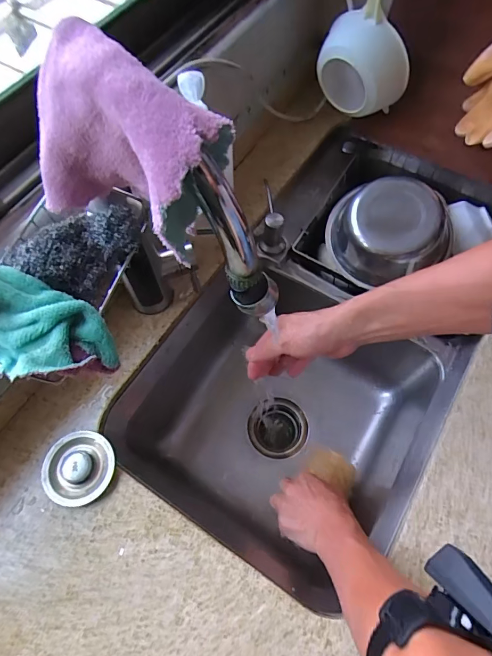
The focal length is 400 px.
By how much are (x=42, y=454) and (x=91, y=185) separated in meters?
0.360

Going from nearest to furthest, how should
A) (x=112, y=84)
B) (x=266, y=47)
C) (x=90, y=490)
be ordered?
(x=112, y=84) → (x=90, y=490) → (x=266, y=47)

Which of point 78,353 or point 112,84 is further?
point 78,353

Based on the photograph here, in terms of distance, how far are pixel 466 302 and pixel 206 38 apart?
48.8 centimetres

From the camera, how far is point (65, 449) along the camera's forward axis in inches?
18.91

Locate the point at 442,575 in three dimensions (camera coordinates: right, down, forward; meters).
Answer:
(0.153, 0.192, 0.309)

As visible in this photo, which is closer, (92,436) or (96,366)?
(96,366)

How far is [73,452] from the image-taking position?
1.570ft

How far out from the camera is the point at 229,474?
68.8 cm

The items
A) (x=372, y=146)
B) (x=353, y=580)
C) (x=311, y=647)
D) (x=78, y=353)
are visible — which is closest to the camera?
(x=78, y=353)

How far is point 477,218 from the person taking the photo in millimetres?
643

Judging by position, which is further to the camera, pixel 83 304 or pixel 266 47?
pixel 266 47

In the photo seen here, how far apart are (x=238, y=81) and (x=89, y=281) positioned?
1.359 ft

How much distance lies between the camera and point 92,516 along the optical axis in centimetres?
46.1

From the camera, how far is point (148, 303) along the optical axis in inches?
22.17

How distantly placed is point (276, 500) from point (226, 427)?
21.7cm

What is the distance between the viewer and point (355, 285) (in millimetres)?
620

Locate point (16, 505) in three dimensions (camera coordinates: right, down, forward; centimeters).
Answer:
(-26.8, 20.7, 46.6)

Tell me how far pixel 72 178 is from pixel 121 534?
38.3 cm

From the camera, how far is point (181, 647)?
1.343 feet

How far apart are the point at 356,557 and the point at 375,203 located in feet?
1.480

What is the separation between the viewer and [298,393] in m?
0.748

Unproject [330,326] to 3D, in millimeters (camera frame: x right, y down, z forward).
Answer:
(89, -2, 418)
